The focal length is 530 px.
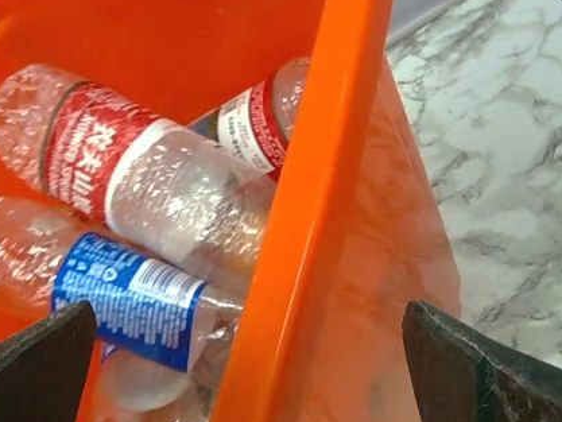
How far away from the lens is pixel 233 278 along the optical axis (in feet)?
0.88

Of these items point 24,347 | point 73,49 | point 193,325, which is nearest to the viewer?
point 24,347

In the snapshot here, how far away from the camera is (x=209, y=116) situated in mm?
325

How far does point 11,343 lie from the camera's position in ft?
0.36

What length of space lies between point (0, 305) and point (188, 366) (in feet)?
0.37

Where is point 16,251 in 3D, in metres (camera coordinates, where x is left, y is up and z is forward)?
(0.142, -0.022, 0.278)

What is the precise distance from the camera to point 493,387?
89mm

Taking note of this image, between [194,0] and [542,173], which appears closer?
[194,0]

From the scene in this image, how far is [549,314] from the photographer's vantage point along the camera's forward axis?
1.492ft

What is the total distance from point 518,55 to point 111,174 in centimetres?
48.7

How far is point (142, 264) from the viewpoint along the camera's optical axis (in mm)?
271

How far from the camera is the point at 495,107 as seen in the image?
56.9cm

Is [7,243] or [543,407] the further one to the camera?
[7,243]

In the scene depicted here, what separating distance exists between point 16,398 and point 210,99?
11.46 inches

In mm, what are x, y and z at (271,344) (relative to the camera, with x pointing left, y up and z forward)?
(3, -38, 147)

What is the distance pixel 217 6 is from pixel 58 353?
0.23 metres

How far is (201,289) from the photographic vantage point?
0.867 ft

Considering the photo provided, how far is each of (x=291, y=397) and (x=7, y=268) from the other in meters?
0.20

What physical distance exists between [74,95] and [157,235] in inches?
3.50

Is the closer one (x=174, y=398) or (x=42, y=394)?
(x=42, y=394)

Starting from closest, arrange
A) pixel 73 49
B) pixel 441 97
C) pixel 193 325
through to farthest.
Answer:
pixel 193 325, pixel 73 49, pixel 441 97

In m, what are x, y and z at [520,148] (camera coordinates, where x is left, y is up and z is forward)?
(-0.238, 0.061, 0.534)

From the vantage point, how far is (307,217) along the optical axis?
0.16 meters
